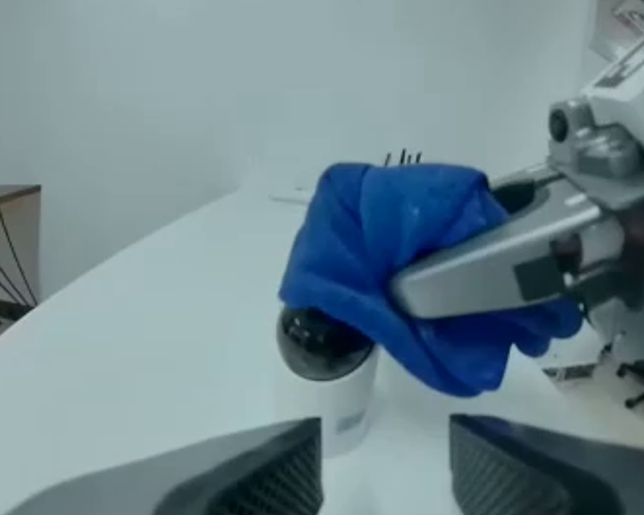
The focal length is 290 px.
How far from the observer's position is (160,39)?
0.882m

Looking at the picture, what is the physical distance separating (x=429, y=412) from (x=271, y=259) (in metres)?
0.353

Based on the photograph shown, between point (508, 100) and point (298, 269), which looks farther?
point (508, 100)

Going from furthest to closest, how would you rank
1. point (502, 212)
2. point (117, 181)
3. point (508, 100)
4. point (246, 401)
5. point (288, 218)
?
point (117, 181) → point (508, 100) → point (288, 218) → point (246, 401) → point (502, 212)

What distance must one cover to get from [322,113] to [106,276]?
2.776 ft

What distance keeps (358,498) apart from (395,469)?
0.035 metres

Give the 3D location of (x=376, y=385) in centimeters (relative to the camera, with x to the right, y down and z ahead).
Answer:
(4.7, 11.6, 24.5)

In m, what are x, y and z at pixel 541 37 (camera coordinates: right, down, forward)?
(0.794, -0.871, 0.784)

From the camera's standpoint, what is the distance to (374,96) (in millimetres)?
941

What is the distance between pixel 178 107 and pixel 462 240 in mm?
1160

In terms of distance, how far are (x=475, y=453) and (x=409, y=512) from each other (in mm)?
119

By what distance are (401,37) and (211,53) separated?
0.653m

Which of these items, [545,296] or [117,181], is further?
[117,181]

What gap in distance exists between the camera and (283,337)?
0.170 m

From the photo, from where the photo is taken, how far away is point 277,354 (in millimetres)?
172

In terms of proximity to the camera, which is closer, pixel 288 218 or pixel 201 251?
pixel 201 251

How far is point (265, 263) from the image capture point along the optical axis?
18.84 inches

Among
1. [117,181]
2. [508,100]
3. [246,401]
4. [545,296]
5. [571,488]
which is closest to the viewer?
[571,488]

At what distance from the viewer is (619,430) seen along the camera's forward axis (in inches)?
31.68

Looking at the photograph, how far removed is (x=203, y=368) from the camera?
0.250 meters

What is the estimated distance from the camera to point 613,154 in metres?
0.075

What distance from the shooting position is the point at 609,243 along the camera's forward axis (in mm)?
80

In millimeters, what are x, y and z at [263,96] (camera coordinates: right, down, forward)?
(-212, -556, 959)
